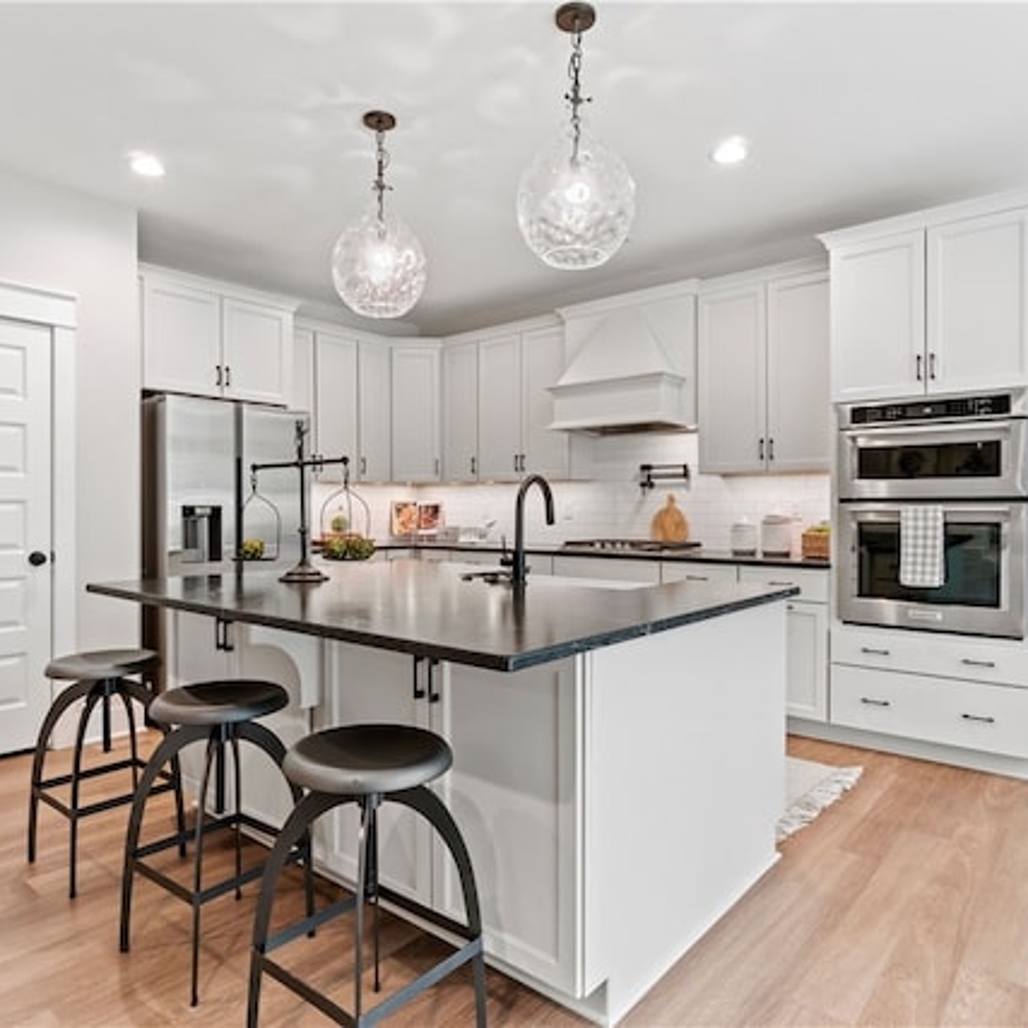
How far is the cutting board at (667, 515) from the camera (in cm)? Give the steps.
Opposite edges: (671, 493), (671, 544)
Real span ≈ 32.9 cm
Span in pixels = 544 − 493 = 51 px
Focal length ≈ 760 px
Distance from the camera = focal length × real span ÷ span in pixels = 760 × 32.9 ÷ 51 = 490.3 cm
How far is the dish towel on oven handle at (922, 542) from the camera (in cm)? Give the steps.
Opposite edges: (922, 505), (922, 588)
Real span ≈ 37.3 cm
Span in pixels = 588 − 505 = 83 px
Distance from the camera = focal length × real span ÷ span in pixels = 760 × 37.3 ÷ 83 = 341.5 cm
